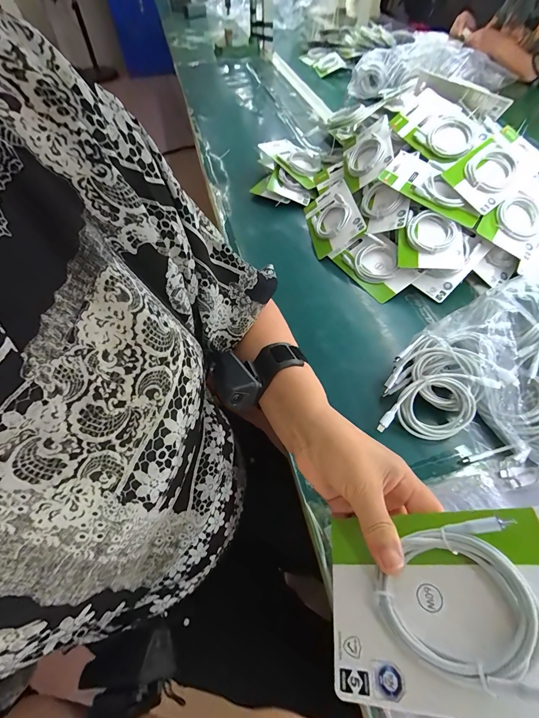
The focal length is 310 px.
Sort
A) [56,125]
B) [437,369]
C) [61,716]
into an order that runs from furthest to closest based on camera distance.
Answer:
[437,369] > [61,716] > [56,125]

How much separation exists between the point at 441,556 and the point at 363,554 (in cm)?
5.2

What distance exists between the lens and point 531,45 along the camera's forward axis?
4.261 ft

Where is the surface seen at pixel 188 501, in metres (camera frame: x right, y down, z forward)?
(-0.080, 0.142, 0.305)

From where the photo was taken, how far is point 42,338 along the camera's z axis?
168 mm

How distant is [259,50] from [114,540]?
1.903 metres

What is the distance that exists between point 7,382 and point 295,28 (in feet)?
7.550

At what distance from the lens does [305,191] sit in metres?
0.701

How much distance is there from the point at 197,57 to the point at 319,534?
1.955 metres

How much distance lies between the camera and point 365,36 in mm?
1231

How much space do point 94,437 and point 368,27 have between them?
180.4 cm

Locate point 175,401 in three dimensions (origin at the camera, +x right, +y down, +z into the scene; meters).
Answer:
(-0.069, 0.031, 0.227)

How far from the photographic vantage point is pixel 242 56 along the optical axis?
1334 millimetres

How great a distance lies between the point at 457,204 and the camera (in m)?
0.531

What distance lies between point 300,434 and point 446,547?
0.401ft

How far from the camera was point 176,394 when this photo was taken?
0.228m

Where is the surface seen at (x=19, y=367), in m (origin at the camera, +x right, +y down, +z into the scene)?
(-0.120, 0.004, 0.148)

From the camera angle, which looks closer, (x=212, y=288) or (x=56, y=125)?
(x=56, y=125)

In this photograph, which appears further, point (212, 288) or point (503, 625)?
point (212, 288)

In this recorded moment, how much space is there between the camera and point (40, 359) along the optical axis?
6.66 inches

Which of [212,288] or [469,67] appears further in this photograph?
[469,67]

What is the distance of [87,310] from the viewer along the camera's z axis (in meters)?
0.187

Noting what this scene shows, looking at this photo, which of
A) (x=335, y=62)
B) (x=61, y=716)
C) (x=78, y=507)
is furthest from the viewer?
(x=335, y=62)
